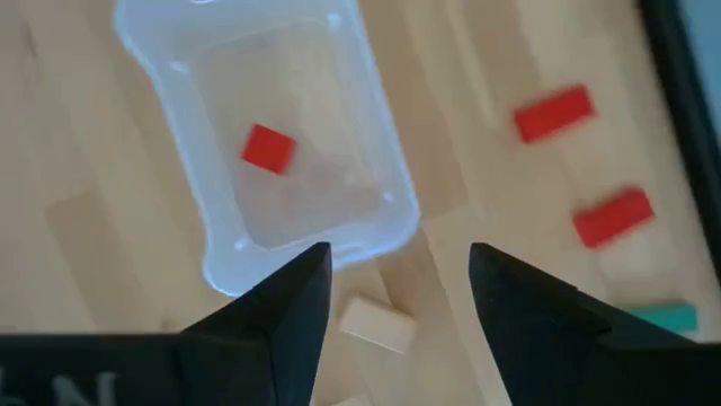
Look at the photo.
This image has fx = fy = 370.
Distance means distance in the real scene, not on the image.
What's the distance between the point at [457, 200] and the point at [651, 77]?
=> 208mm.
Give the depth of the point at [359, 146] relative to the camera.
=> 305mm.
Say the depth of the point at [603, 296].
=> 332mm.
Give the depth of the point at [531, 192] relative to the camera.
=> 320mm.
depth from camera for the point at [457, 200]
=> 315mm.
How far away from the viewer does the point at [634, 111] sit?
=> 323mm.
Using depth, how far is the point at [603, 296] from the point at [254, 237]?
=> 319mm.
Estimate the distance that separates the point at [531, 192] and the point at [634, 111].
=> 120mm.
